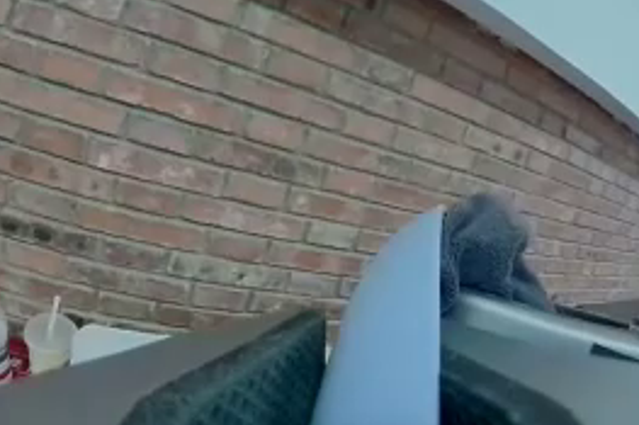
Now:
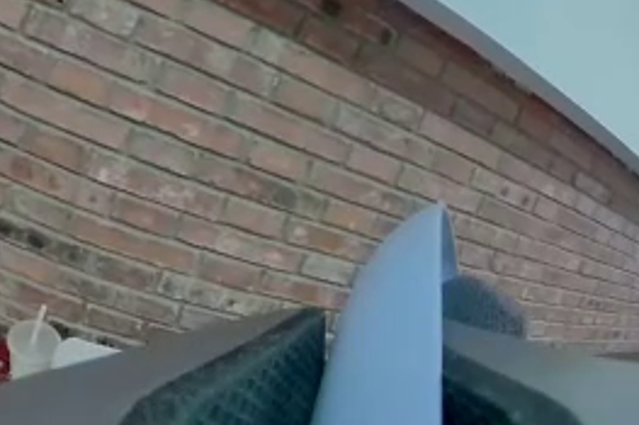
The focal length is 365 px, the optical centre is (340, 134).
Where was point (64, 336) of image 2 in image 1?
[79, 325]
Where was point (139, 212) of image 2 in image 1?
[143, 195]
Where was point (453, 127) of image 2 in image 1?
[443, 87]
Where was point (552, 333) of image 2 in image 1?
[553, 285]
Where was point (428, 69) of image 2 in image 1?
[415, 31]
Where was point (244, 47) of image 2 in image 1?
[232, 22]
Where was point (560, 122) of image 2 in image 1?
[547, 77]
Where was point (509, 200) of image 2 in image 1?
[502, 156]
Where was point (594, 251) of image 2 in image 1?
[588, 202]
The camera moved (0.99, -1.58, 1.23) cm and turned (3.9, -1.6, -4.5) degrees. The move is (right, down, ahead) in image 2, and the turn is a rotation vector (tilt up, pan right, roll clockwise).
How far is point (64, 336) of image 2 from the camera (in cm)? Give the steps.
Same point in image 1: (79, 325)
Lens distortion: too large to triangulate
Depth by eye ≈ 58.2 cm
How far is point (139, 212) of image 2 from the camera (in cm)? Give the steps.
Same point in image 1: (143, 195)
Lens distortion: too large to triangulate
Depth by eye ≈ 59.7 cm
